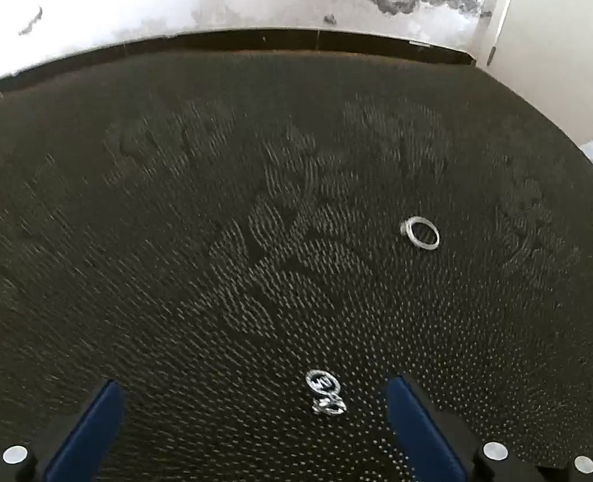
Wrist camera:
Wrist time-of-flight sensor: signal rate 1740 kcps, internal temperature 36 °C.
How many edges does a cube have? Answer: Twelve edges
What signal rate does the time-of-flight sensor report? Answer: 1740 kcps
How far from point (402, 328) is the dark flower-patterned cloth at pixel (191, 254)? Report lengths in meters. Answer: about 0.099 m
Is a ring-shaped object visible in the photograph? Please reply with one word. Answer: Yes
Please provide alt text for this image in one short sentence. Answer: Two small silver-coloured items rest on a dark surface with a leaf pattern, viewed from above a gripper.
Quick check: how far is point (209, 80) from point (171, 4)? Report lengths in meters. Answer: about 1.239 m
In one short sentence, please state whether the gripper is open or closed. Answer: The gripper is open.
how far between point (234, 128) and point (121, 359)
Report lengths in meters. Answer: about 0.157 m
